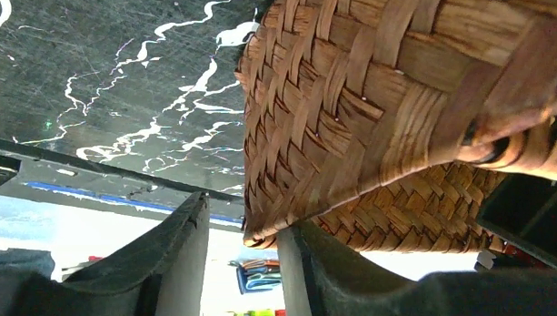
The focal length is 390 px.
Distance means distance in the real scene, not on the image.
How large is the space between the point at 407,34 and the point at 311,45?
3.6cm

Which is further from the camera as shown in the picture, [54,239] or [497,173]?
[54,239]

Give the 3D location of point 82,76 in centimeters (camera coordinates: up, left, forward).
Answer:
(3.8, 9.2, 17.7)

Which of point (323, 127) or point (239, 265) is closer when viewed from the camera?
point (323, 127)

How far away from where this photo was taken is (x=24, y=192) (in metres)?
0.353

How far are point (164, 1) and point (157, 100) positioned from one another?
0.250 ft

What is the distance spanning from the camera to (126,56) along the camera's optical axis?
0.536 feet

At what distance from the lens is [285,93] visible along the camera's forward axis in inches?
4.62

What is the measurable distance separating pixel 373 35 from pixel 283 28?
4.9 cm

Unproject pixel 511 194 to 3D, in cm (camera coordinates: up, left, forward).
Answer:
(-1.5, -9.4, 16.7)

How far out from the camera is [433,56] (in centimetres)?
6.8

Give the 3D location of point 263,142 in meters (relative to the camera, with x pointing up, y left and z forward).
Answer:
(0.005, 0.005, 0.129)

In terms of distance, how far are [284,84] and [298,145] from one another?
0.075ft

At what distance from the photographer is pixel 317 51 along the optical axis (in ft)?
0.334

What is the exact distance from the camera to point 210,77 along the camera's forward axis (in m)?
0.184

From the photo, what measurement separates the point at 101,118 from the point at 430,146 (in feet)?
0.653

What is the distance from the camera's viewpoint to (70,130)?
9.17 inches

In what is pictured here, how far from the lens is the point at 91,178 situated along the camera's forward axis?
13.21 inches

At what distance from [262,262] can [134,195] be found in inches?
26.94

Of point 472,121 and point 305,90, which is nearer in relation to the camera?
point 472,121

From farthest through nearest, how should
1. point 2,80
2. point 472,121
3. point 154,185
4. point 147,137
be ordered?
point 154,185 → point 147,137 → point 2,80 → point 472,121

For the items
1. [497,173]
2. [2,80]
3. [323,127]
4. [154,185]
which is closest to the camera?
[323,127]

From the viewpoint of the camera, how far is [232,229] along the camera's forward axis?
1.833 ft
